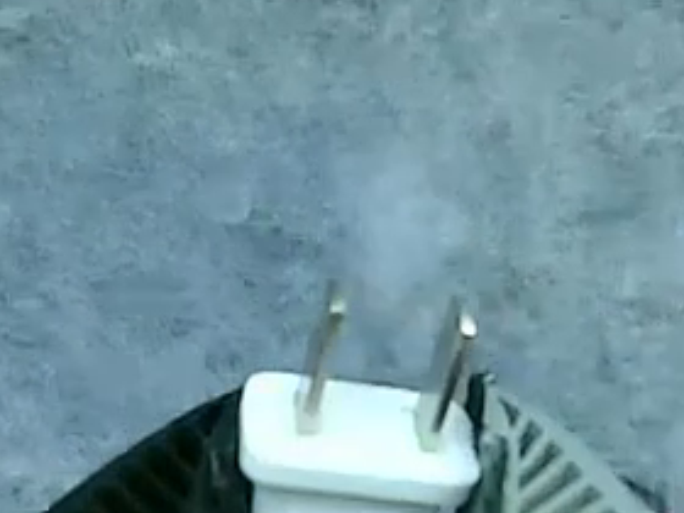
At what distance from the camera does the white moulded two-prong plug at 335,509 appear (centimeters)? Round it.
Answer:
The white moulded two-prong plug at 335,509 appears at a camera distance of 12cm.
Please give distance of the point at 306,250 from the white moulded two-prong plug at 335,509. Use centimeters. Round it.
Answer:
A straight line from the point at 306,250 to the white moulded two-prong plug at 335,509 would be 5cm long.
Is the distance from the camera to the point at 164,111 smaller than the distance from the camera to the point at 201,502? Yes or no?
Answer:
No
the depth at the point at 206,384 (centimeters)? Round it.
Answer:
The z-distance from the camera to the point at 206,384 is 16cm.
